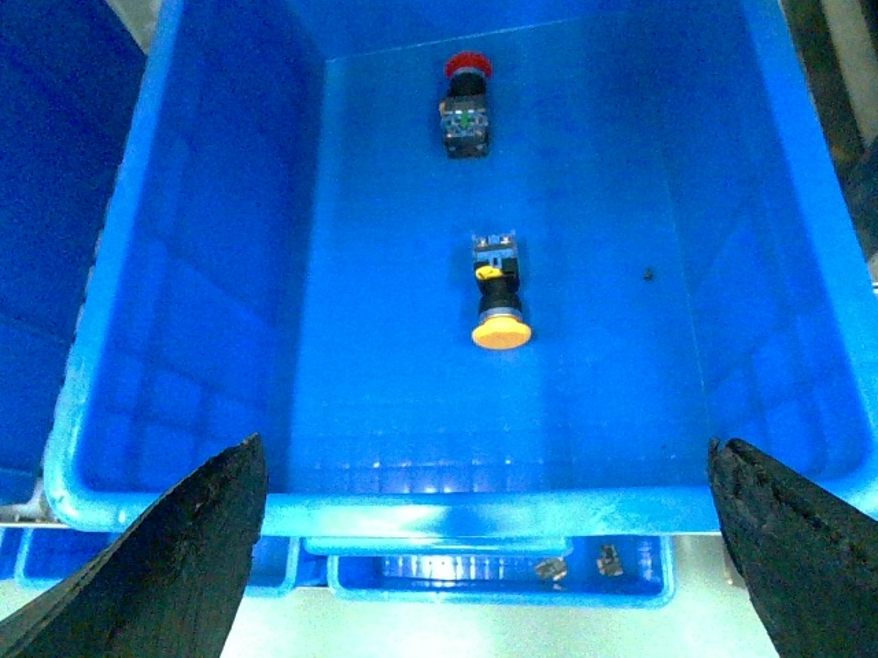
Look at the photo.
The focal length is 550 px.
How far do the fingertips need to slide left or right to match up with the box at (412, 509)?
0.018 meters left
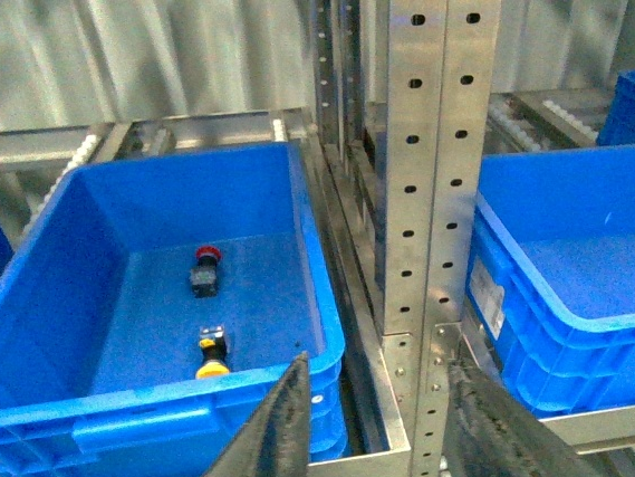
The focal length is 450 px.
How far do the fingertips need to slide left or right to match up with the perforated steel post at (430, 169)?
0.071 meters right
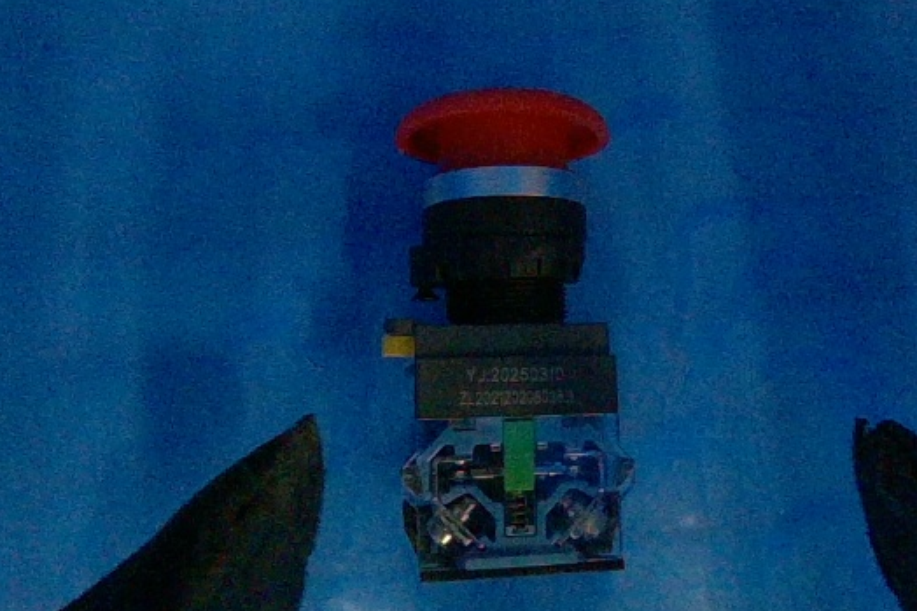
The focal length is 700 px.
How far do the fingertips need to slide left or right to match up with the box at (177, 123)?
0.085 meters left
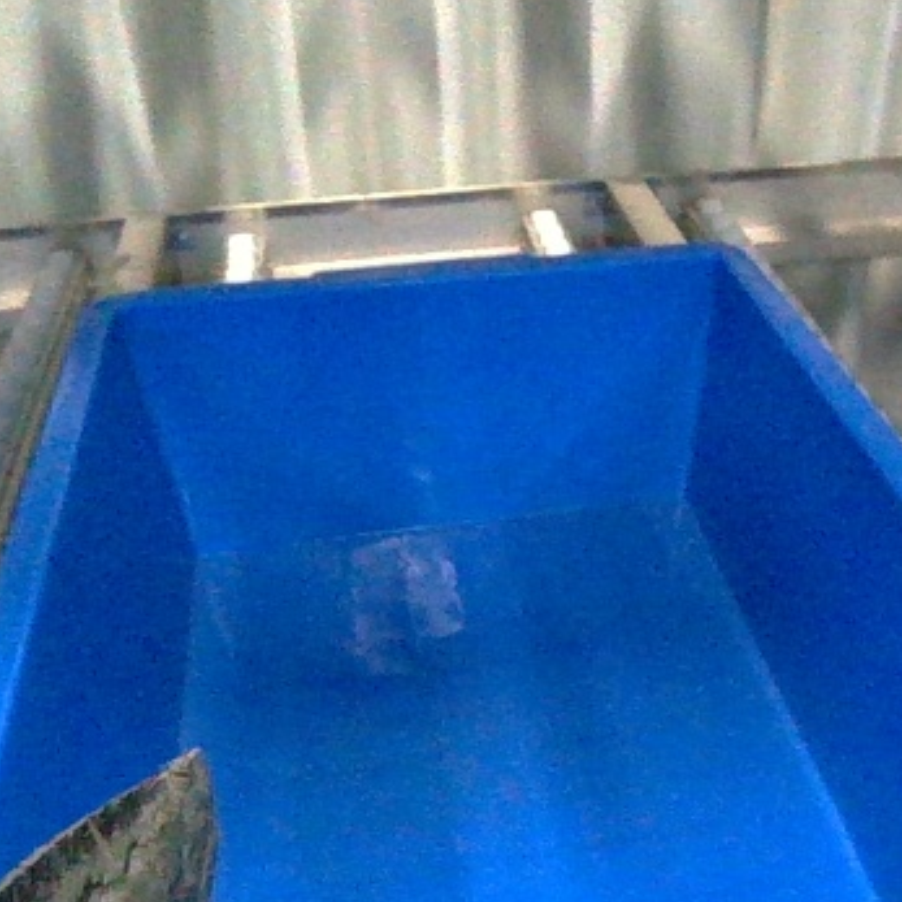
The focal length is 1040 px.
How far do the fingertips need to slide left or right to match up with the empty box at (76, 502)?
0.214 meters left
